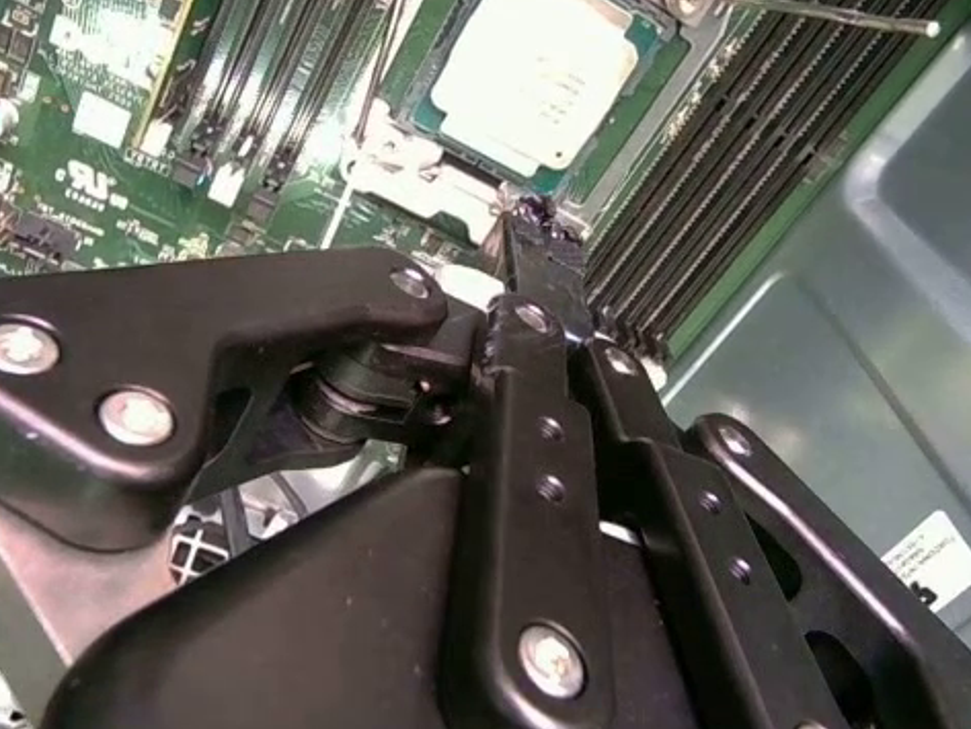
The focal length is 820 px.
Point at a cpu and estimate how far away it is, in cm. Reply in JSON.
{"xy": [536, 66], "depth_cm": 20.4}
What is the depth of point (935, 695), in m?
0.09
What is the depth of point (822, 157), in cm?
22.5
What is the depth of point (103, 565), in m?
0.07
